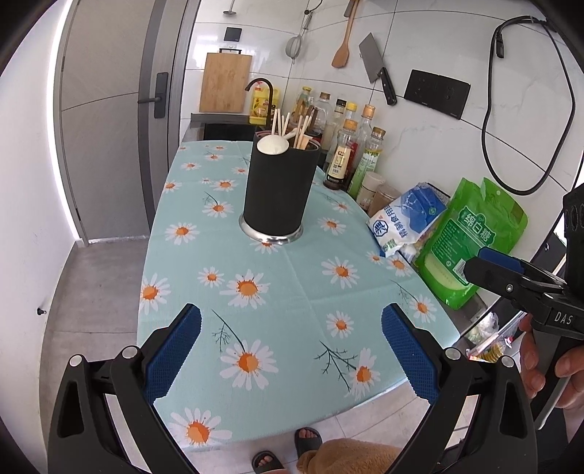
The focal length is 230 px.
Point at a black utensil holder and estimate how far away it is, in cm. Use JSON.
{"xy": [278, 180], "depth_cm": 31.7}
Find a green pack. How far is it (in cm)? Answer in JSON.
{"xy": [483, 216], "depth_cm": 28.2}
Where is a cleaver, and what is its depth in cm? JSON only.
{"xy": [376, 69], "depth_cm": 47.2}
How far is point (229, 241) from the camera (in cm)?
36.1
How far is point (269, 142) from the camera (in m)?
0.277
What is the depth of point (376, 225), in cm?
45.1
